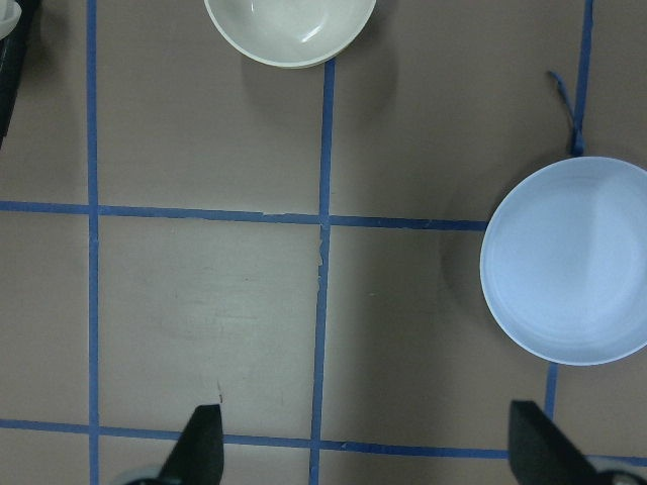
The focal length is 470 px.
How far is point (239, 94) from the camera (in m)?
0.466
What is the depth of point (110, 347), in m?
0.498
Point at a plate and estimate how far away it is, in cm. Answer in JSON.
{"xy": [571, 263], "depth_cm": 46.8}
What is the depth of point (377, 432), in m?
0.495
